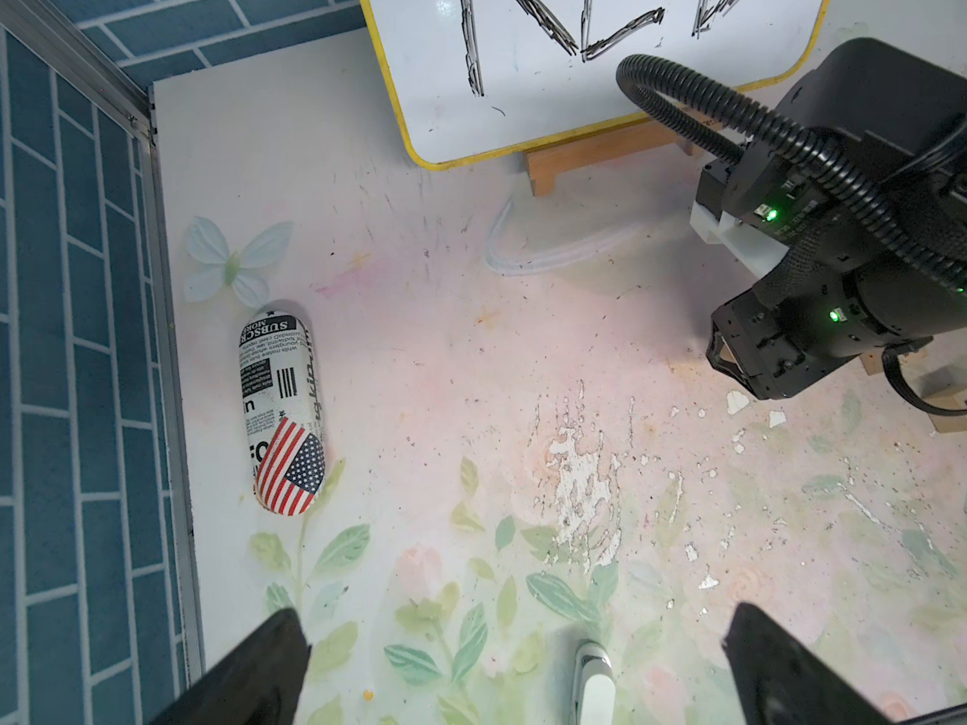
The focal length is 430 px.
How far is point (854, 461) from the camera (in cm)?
36.2
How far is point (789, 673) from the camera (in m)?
0.07
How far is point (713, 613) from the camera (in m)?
0.34
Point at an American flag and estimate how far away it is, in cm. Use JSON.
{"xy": [290, 471], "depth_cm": 34.5}
